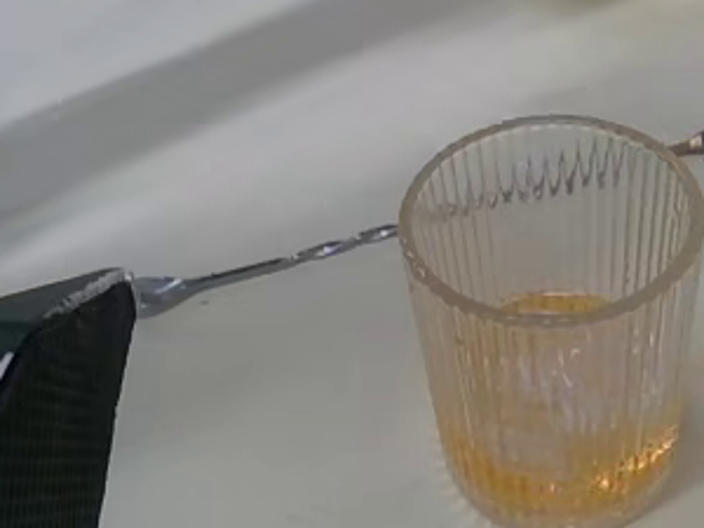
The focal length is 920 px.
the surface at (141, 17) depth: 474 millimeters
the surface at (376, 484) camera depth: 271 millimeters
measured depth of the surface at (268, 512): 269 millimeters
true distance the surface at (355, 435) to the surface at (348, 327): 42 millimeters
